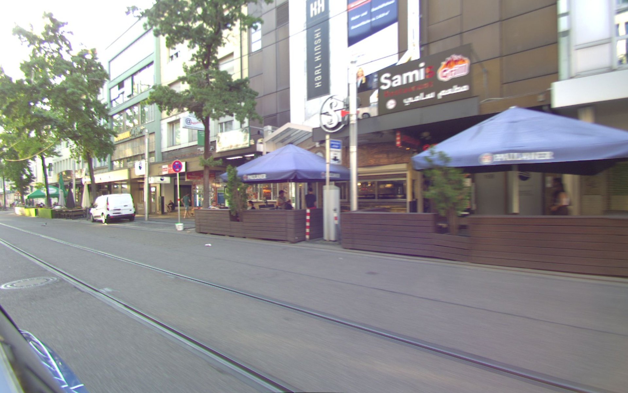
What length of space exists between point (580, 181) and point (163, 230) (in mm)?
16431

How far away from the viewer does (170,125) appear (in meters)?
26.8

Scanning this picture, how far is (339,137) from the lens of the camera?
40.7 feet

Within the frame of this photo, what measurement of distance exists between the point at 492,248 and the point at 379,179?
7.52 meters

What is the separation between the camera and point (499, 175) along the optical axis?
11392mm

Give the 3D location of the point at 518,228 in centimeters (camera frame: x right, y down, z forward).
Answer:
(391, 60, 610)

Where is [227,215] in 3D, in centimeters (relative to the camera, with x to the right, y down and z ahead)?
(-305, 74, 1222)

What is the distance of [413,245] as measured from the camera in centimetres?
760

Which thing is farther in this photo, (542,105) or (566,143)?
(542,105)

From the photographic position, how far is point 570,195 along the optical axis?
8718 millimetres

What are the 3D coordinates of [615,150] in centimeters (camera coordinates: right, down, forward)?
(524, -74, 559)

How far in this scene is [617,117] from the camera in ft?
30.2

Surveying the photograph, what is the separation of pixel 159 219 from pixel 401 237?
19.8 metres

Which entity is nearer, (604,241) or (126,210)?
(604,241)

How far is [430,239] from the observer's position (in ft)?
24.1

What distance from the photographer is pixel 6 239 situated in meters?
13.3

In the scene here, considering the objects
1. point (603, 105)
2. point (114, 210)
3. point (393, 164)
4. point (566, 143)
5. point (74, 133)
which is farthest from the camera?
point (74, 133)

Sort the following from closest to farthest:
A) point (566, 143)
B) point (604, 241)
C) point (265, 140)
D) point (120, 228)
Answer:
point (604, 241)
point (566, 143)
point (265, 140)
point (120, 228)

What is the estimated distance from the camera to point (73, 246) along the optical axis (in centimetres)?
1078

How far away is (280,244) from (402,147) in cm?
639

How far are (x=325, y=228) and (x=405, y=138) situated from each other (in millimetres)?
4103

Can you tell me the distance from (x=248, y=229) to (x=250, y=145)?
17.7ft
